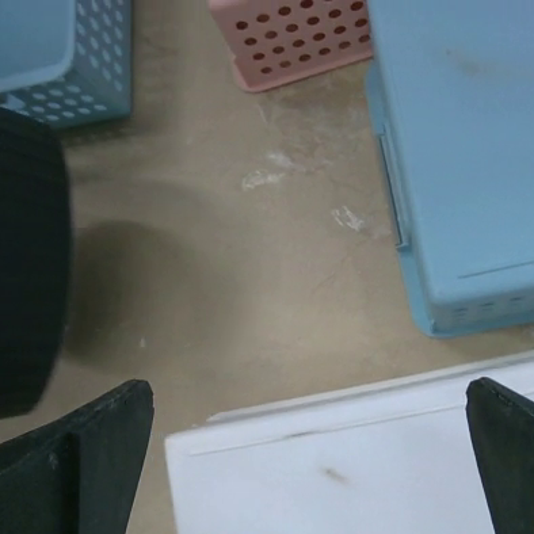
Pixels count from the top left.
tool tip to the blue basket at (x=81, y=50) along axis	11.7 inches
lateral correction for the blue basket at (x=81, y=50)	left
